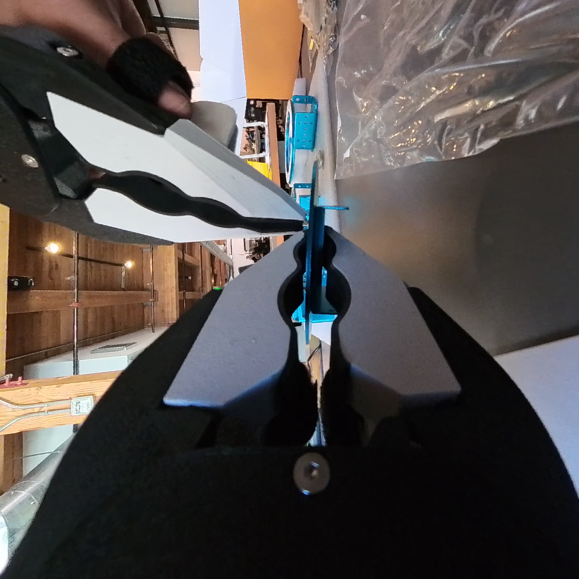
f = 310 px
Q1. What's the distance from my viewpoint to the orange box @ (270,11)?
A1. Roughly 0.367 m.

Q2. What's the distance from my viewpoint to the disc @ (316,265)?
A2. Roughly 0.117 m.

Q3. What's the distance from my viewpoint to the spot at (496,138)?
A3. Roughly 0.090 m.

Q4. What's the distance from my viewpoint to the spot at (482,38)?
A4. Roughly 0.091 m.

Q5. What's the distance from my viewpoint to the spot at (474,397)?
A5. Roughly 0.064 m.

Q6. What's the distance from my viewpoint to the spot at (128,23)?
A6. Roughly 0.157 m.

